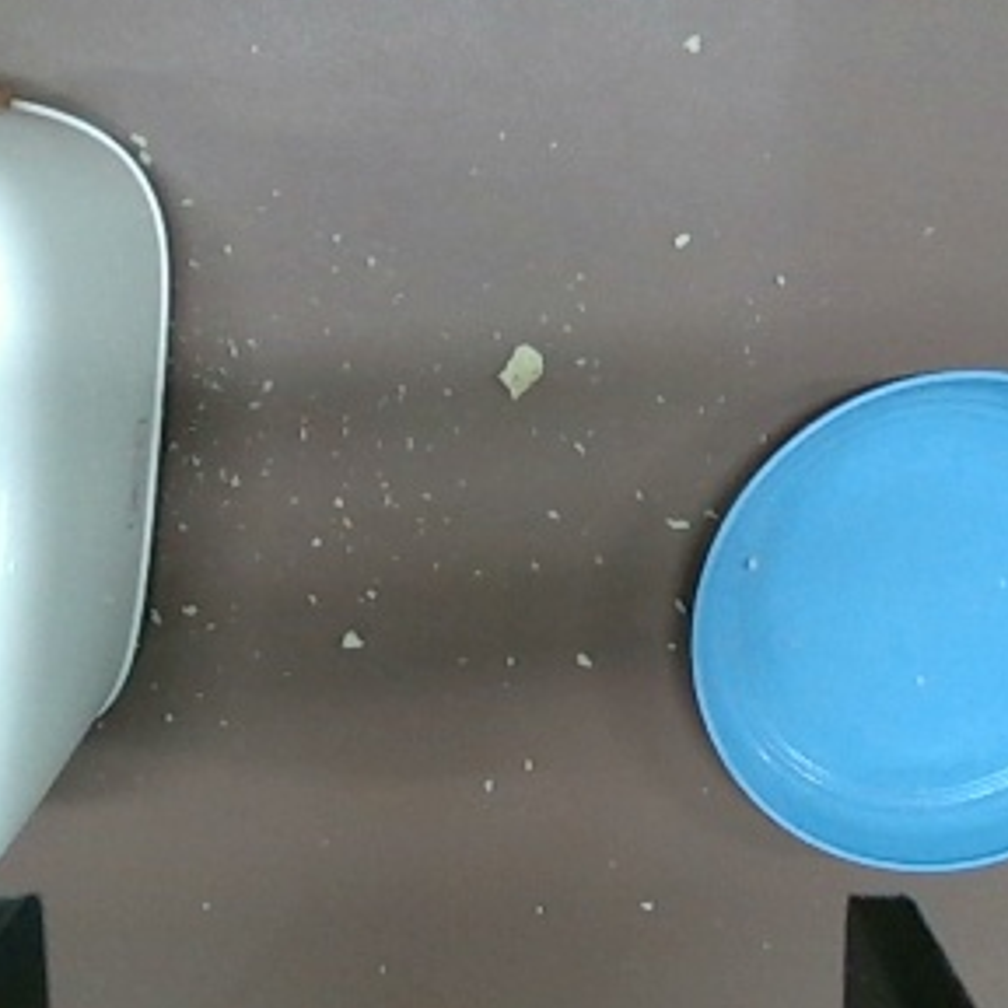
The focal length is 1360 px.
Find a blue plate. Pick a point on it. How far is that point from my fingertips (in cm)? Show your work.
Where the fingertips would meet: at (450, 924), depth ≈ 16.4 cm
Blue plate: at (957, 589), depth ≈ 52.9 cm
Forward = object depth − fingertip depth = 52.9 − 16.4 = 36.5 cm
Right of the fingertips ≈ 17.5 cm
Down from the fingertips ≈ 0.7 cm
Distance = √(forward² + right² + down²) = √(36.5² + 17.5² + 0.7²) = 40.5 cm
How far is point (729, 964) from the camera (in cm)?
56.1
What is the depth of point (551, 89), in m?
0.486
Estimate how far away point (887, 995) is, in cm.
12.9
